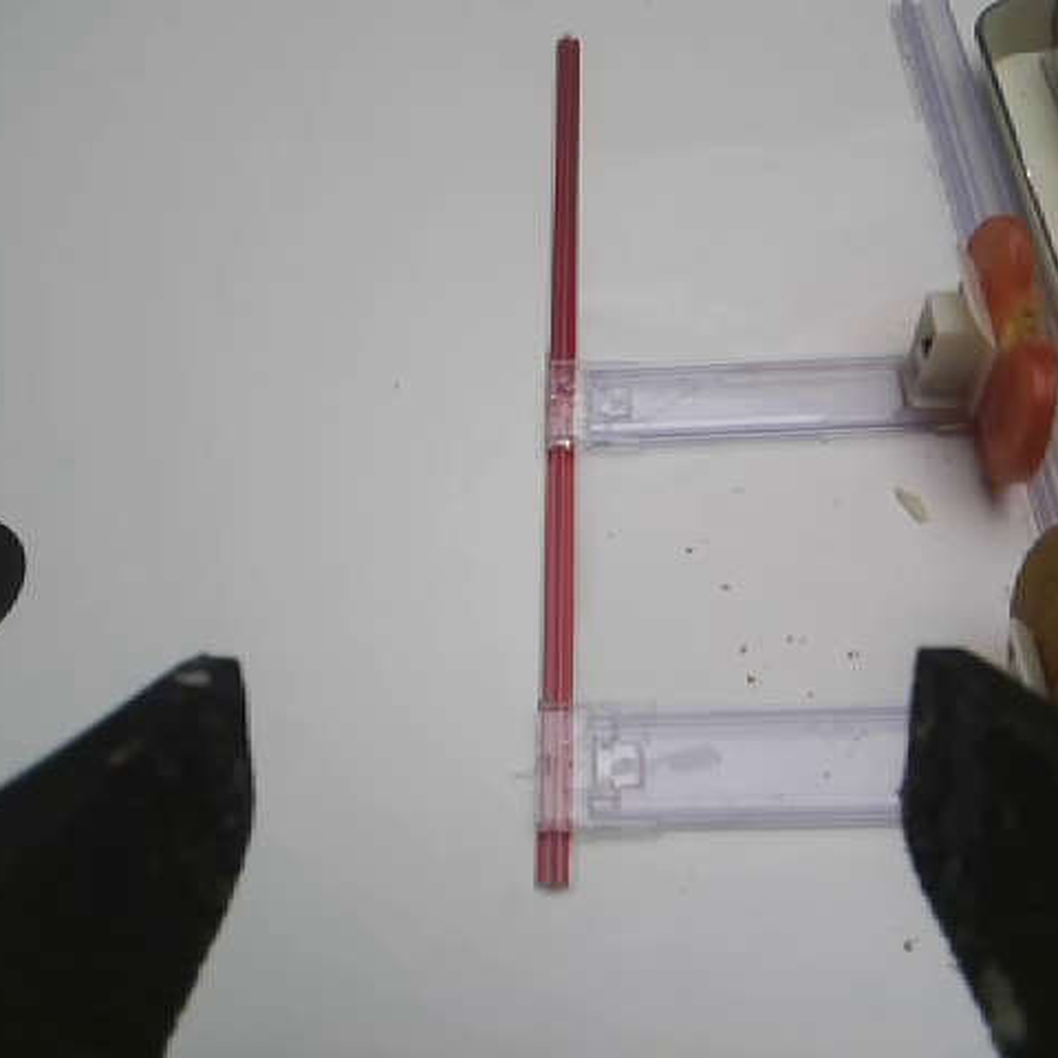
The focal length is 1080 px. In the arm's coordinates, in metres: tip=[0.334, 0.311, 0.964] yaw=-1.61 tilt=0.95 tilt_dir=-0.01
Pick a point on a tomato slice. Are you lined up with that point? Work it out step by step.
Tomato slice: at (1017, 408)
Where the gripper would land if lowered straight down: (606, 1000)
Gap right in the picture ≈ 0.132 m
Gap up in the picture ≈ 0.156 m
Picture right, in the arm's axes = (cos(yaw), sin(yaw)) = (cos(-1.61), sin(-1.61)) = (-0.039, -0.999)
Picture up, in the arm's axes = (-sin(yaw), cos(yaw)) = (0.999, -0.039)
Move = gap right * picture right + gap up * picture up = 0.132 * (-0.039, -0.999) + 0.156 * (0.999, -0.039) = (0.151, -0.138) m
Goal = tip + move = (0.334, 0.311) + (0.151, -0.138) = (0.485, 0.173) m
Length of the move = sqrt(0.151^2 + (-0.138)^2) = 0.205 m
Lined up (within 0.02 m)? 0.205 >= 0.02, so no
